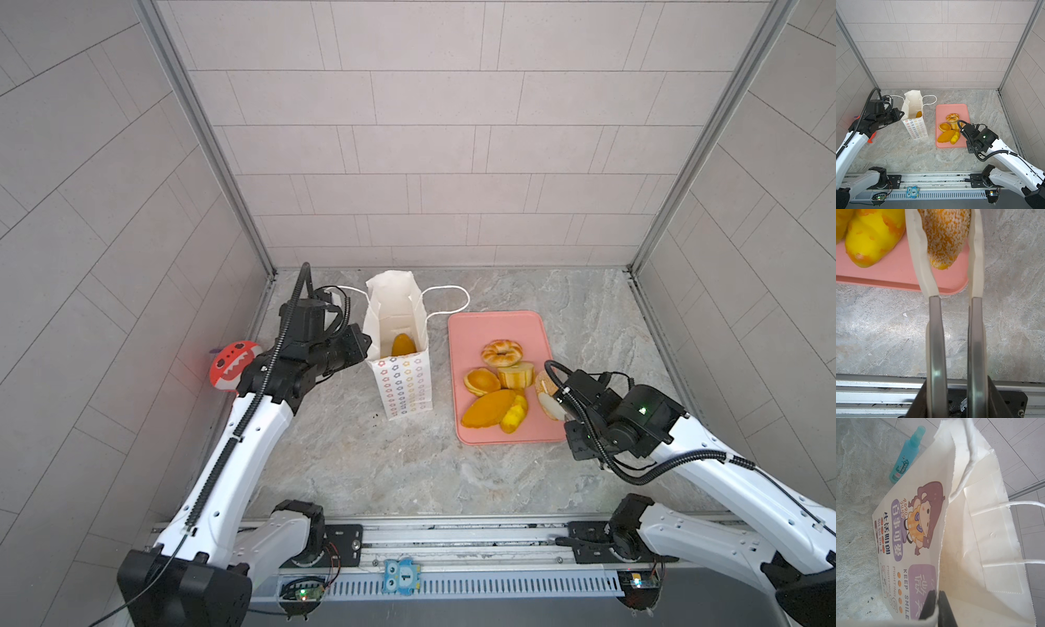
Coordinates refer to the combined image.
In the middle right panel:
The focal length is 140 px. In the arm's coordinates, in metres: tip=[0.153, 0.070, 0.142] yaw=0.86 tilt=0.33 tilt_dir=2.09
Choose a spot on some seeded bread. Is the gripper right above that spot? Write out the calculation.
Seeded bread: at (949, 215)
Going straight down, the gripper lands at: (947, 324)
Offset right in the picture: about -0.002 m
Offset up in the picture: about 0.111 m
Picture right, in the arm's axes = (cos(yaw), sin(yaw)) = (cos(0.86), sin(0.86)) = (0.652, 0.758)
Picture up, in the arm's axes = (-sin(yaw), cos(yaw)) = (-0.758, 0.652)
Move = offset right * picture right + offset up * picture up = -0.002 * (0.652, 0.758) + 0.111 * (-0.758, 0.652) = (-0.085, 0.071) m
Target = tip + move = (0.153, 0.070) + (-0.085, 0.071) = (0.068, 0.141) m
Length of the move = sqrt((-0.085)^2 + 0.071^2) = 0.111 m
Lined up (within 0.02 m)? 0.111 >= 0.02, so no
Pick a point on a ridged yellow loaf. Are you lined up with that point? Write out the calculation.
Ridged yellow loaf: at (873, 228)
Going straight down, the gripper lands at: (947, 324)
Offset right in the picture: about -0.083 m
Offset up in the picture: about 0.120 m
Picture right, in the arm's axes = (cos(yaw), sin(yaw)) = (cos(0.86), sin(0.86)) = (0.652, 0.758)
Picture up, in the arm's axes = (-sin(yaw), cos(yaw)) = (-0.758, 0.652)
Move = offset right * picture right + offset up * picture up = -0.083 * (0.652, 0.758) + 0.120 * (-0.758, 0.652) = (-0.145, 0.015) m
Target = tip + move = (0.153, 0.070) + (-0.145, 0.015) = (0.008, 0.085) m
Length of the move = sqrt((-0.145)^2 + 0.015^2) = 0.146 m
Lined up (within 0.02 m)? 0.146 >= 0.02, so no
